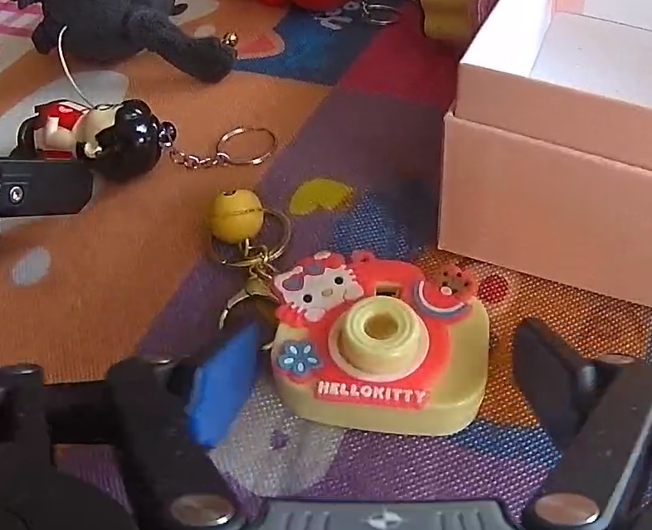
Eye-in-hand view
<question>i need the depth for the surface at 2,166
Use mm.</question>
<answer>It's 163 mm away.</answer>
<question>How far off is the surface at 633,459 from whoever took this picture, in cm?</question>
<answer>Its depth is about 6.5 cm.</answer>
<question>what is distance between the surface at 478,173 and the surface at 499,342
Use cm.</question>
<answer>approx 5.0 cm</answer>
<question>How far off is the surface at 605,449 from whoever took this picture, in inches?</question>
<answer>I'd estimate 2.7 in.</answer>
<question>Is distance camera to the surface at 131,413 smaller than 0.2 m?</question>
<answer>yes</answer>
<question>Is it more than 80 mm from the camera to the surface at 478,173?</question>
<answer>yes</answer>
